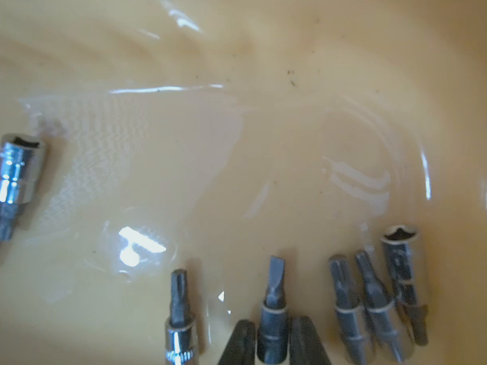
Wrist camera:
Along the gripper's axis, how far is the storage box at (225, 28) ahead of the jaws?
a) 0.7 in b) 1.2 in
Answer: b) 1.2 in
In the wrist view, how should the gripper be shifted to sit in line with the storage box at (225, 28)?
a) 0.5 in left; 3.5 in up b) 0.5 in left; 3.5 in down
Answer: a) 0.5 in left; 3.5 in up
